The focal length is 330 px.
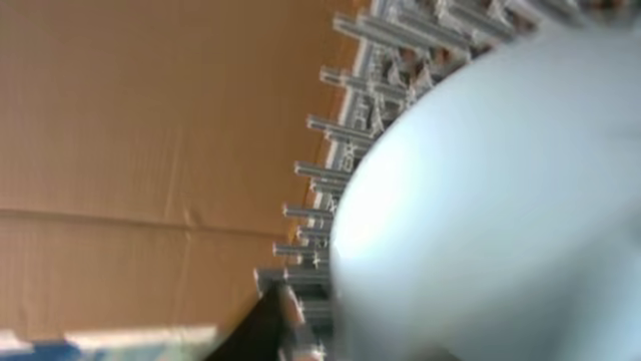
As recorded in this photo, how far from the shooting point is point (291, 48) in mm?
491

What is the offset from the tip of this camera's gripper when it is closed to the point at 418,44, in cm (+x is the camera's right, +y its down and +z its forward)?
(9.4, -16.7, 22.1)

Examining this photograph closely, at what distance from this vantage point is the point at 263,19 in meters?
0.464

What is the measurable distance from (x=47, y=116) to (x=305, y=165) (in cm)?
34.4

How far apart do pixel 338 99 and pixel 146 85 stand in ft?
0.910

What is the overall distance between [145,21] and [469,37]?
15.33 inches

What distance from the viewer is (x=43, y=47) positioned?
389 mm

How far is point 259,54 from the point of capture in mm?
477

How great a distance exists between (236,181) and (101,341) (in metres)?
0.355

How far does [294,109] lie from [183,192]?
0.715 ft

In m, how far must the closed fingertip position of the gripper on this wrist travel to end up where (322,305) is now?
0.246

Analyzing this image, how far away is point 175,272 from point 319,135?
1.106 ft

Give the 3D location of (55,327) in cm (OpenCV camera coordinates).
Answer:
(-42.1, 23.0, 50.6)

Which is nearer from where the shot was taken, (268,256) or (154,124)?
(154,124)

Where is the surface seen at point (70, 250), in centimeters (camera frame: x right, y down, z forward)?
(-37.6, 10.3, 47.9)

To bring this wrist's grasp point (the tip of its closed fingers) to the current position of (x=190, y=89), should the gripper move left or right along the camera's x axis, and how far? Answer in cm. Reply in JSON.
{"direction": "left", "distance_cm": 18.7}

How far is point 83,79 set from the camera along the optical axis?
16.26 inches

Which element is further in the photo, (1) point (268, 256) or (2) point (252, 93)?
(1) point (268, 256)

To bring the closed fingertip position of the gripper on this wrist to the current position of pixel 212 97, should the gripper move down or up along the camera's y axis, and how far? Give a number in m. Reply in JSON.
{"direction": "up", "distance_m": 0.155}

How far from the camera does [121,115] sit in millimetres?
442

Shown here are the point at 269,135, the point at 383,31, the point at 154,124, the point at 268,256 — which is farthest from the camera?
the point at 268,256

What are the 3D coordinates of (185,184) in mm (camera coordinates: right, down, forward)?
(-214, 5, 505)

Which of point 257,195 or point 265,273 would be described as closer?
point 265,273

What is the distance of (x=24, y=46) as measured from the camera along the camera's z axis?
384 mm

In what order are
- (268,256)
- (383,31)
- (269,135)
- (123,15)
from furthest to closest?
(268,256) → (269,135) → (123,15) → (383,31)

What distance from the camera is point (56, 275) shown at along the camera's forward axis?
48.4cm

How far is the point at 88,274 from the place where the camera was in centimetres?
50.0
